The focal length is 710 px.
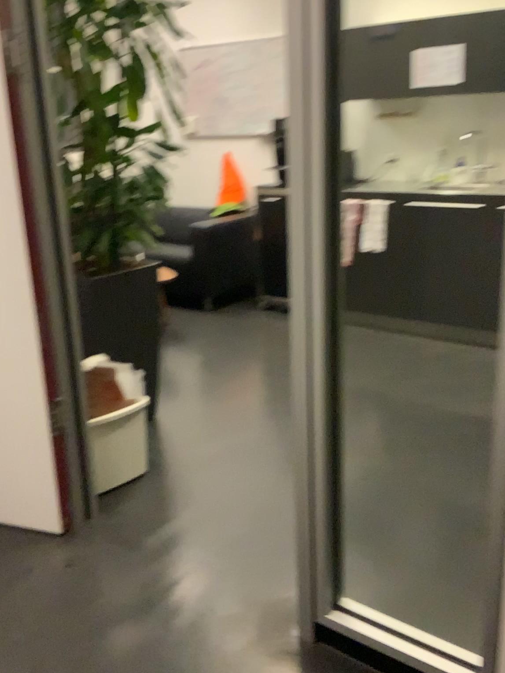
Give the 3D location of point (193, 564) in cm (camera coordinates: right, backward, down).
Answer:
(-19, -223, 72)

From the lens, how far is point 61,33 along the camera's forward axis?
2801mm

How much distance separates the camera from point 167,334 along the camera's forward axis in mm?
4522

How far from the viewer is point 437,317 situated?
4350mm

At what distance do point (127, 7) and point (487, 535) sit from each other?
233 cm

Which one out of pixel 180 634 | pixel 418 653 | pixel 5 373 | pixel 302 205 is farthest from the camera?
pixel 5 373

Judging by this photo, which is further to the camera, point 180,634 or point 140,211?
point 140,211

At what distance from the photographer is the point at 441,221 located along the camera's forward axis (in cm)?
415

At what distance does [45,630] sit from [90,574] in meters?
0.26

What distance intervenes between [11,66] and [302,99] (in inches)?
40.0

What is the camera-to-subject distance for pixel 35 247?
85.2 inches

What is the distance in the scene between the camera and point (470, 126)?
451cm

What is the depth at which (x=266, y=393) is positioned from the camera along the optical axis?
11.9 feet

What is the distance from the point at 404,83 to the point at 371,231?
3.04 ft

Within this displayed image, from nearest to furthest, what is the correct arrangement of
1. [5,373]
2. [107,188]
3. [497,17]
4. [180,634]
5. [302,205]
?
[302,205]
[180,634]
[5,373]
[107,188]
[497,17]

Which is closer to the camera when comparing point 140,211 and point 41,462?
point 41,462

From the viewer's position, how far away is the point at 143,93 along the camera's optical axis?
9.63ft

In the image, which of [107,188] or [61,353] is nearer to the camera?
[61,353]

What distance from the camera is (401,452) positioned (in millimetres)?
2922

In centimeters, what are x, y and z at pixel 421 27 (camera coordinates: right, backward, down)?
(97, -406, -179)

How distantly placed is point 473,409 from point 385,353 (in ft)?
2.64

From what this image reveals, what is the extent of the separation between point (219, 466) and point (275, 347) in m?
1.50

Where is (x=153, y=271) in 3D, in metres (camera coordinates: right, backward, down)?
(-0.44, -3.16, -0.29)
